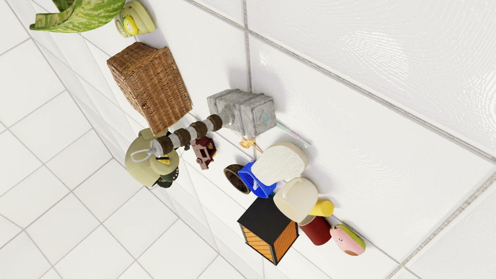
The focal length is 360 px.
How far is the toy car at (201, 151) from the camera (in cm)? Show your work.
Edges: (197, 138), (207, 169)
Real span across the view ≈ 11.4 cm
Span in the image = √((207 - 197)² + (169 - 138)²) = 33 px
Distance = focal length · real span / span in the image = 360 · 11.4 / 33 = 124.4 cm
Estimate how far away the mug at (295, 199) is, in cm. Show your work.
Edges: (312, 182), (283, 213)
Real span across the view ≈ 11.4 cm
Span in the image = √((312 - 283)² + (213 - 182)²) = 42 px
Distance = focal length · real span / span in the image = 360 · 11.4 / 42 = 97.7 cm
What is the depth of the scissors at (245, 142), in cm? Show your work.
Edges: (232, 131), (262, 153)
Real span across the view ≈ 11.0 cm
Span in the image = √((262 - 232)² + (153 - 131)²) = 37 px
Distance = focal length · real span / span in the image = 360 · 11.0 / 37 = 107.0 cm
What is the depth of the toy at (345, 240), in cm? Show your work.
Edges: (331, 226), (362, 254)
Real span across the view ≈ 11.4 cm
Span in the image = √((362 - 331)² + (254 - 226)²) = 42 px
Distance = focal length · real span / span in the image = 360 · 11.4 / 42 = 97.7 cm
